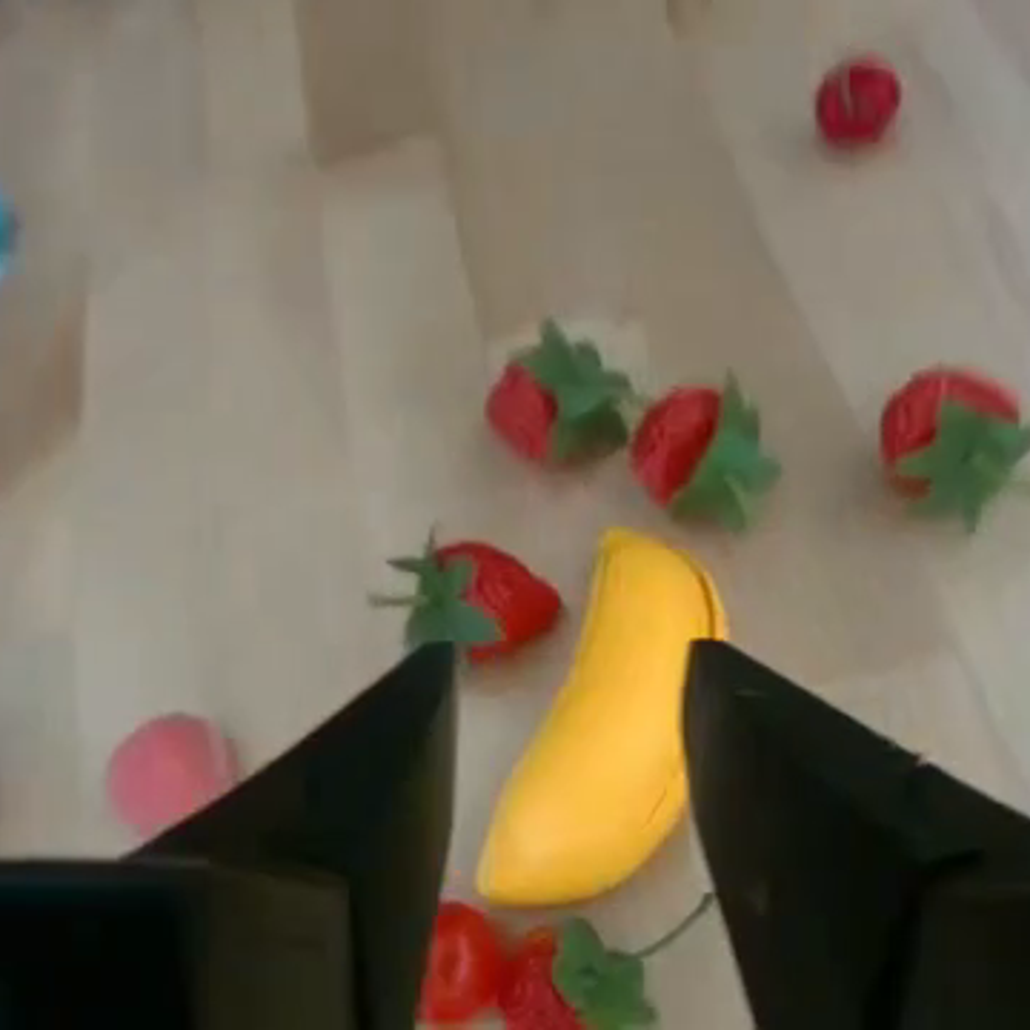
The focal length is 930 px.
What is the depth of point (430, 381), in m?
0.289
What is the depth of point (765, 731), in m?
0.080
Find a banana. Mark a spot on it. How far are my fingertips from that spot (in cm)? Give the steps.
Where the fingertips would meet: at (578, 686), depth: about 11.0 cm
Banana: at (593, 796), depth: about 19.6 cm
Forward = object depth - fingertip depth = 19.6 - 11.0 = 8.6 cm
Right of the fingertips: about 1.1 cm
Down from the fingertips: about 3.8 cm
Straight-line distance = sqrt(forward^2 + right^2 + down^2) = sqrt(8.6^2 + 1.1^2 + 3.8^2) = 9.5 cm
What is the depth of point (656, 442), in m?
0.235
